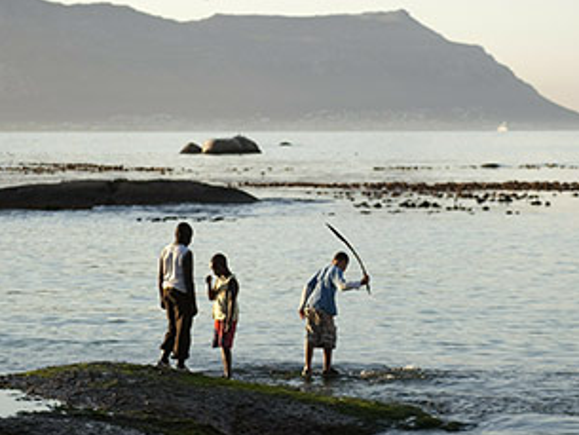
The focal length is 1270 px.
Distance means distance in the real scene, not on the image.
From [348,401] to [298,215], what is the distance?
4285cm

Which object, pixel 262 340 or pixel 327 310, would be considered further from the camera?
pixel 262 340

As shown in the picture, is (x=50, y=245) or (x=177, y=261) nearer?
(x=177, y=261)

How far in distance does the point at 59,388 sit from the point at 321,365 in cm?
577

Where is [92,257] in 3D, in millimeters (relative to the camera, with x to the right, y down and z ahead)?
(-6181, 1245, 40544)

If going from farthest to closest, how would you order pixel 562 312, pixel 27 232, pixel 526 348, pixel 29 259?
pixel 27 232 → pixel 29 259 → pixel 562 312 → pixel 526 348

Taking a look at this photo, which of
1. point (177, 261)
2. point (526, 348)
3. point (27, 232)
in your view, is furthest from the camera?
point (27, 232)

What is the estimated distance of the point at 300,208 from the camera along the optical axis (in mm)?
65114

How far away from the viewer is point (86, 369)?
17.3 metres

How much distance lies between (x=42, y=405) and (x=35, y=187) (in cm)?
5166

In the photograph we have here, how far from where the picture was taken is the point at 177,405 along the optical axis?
15793mm

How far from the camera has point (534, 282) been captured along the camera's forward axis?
33684mm

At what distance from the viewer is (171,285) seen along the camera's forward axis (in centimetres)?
1905

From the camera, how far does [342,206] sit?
221 ft

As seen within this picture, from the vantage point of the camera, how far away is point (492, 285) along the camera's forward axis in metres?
32.8

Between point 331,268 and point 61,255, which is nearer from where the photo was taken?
point 331,268

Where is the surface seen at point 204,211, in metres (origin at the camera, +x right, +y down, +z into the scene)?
(-4.11, -0.28, 61.98)

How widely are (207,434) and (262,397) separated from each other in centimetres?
173

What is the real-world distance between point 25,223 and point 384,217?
52.6ft

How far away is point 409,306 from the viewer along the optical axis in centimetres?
2915

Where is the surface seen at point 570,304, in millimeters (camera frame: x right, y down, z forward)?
(6475, 2018, 29076)

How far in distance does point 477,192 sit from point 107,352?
57487 mm

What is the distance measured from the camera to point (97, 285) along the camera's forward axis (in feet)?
108
